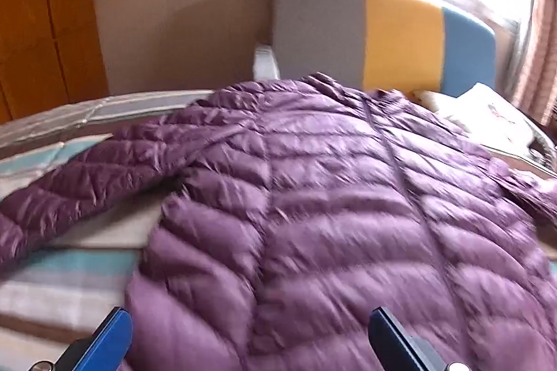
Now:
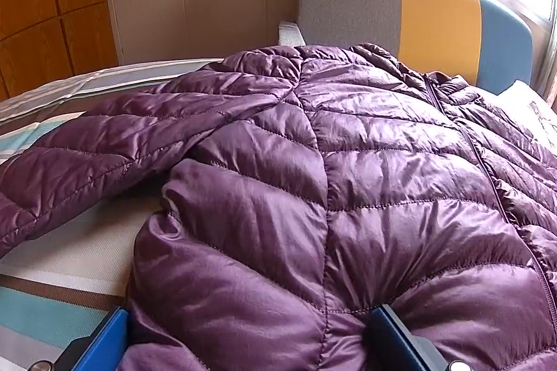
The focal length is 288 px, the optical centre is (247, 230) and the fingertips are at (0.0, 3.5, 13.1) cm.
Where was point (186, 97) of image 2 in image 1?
[183, 128]
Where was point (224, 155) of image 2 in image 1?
[211, 165]
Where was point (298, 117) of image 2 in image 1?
[256, 139]
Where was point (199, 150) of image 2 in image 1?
[197, 162]
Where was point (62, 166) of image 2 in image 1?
[106, 174]
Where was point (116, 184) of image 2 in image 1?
[147, 184]
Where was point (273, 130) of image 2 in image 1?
[239, 149]
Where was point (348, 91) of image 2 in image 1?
[294, 117]
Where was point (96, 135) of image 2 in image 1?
[126, 154]
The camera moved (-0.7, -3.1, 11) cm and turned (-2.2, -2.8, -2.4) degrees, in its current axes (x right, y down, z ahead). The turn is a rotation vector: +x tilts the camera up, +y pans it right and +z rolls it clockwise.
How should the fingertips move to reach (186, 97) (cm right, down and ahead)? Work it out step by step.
In image 1: (183, 128)
Lens distortion: too large to triangulate
Depth ≈ 19.8 cm
Right of the camera ≈ -4.7 cm
Down from the camera ≈ -10.1 cm
Offset = (right, down, depth) - fingertips = (-4.7, -10.1, 19.8) - (0.0, 3.5, 13.1) = (-4.7, -13.6, 6.7) cm
Would the fingertips close on that exact spot? no
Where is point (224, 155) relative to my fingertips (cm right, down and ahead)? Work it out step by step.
In image 1: (211, 165)
Lens distortion: small
With the camera's turn undone = (211, 165) rotated by (2.2, 2.8, 2.4) degrees = (228, 152)
Disparity in x = 228 - 224 = 4 px, too small to triangulate
Depth ≈ 14.3 cm
Right of the camera = (x - centre x) · depth / focal length = (224 - 247) · 14.3 / 288 = -1.1 cm
Down from the camera = (y - centre y) · depth / focal length = (155 - 230) · 14.3 / 288 = -3.7 cm
Offset = (right, down, depth) - fingertips = (-1.1, -3.7, 14.3) - (0.0, 3.5, 13.1) = (-1.1, -7.2, 1.2) cm
Would the fingertips close on that exact spot? no
